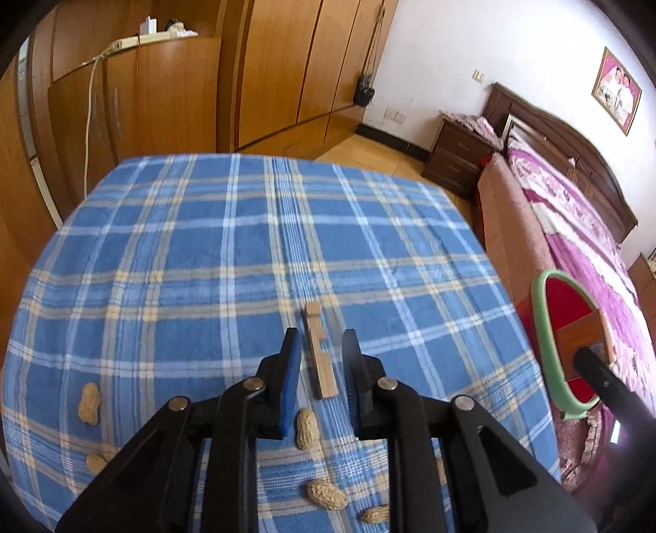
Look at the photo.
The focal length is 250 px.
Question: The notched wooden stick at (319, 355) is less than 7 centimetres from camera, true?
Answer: No

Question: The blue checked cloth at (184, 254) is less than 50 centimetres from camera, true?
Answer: Yes

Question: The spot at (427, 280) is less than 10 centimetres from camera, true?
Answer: No

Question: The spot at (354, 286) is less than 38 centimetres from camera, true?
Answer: Yes

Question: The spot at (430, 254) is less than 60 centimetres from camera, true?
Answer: Yes

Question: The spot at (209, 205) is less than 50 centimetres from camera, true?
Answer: Yes

